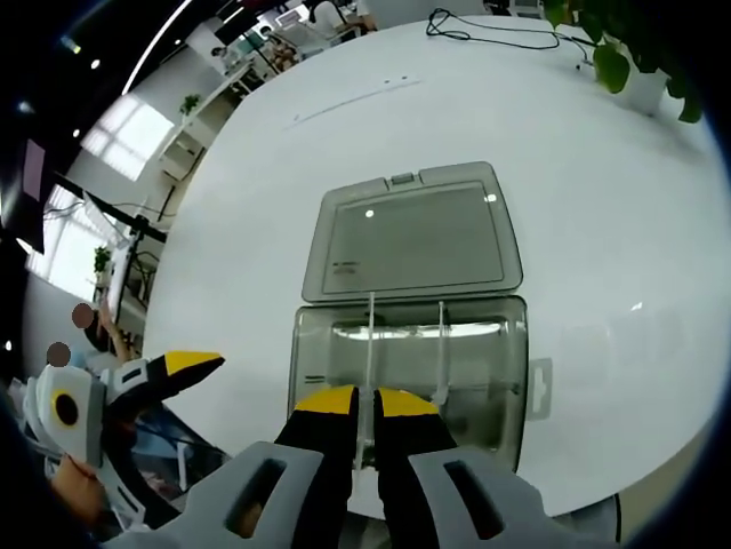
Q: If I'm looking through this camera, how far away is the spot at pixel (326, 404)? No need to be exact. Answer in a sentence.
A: Along the camera's viewing axis, the spot at pixel (326, 404) is 9cm out.
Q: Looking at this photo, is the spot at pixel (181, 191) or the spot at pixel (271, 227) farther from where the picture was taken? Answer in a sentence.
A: Between the spot at pixel (181, 191) and the spot at pixel (271, 227), the object deeper in the scene is the spot at pixel (181, 191).
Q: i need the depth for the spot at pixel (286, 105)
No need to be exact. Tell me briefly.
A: The spot at pixel (286, 105) is at a depth of 46cm.
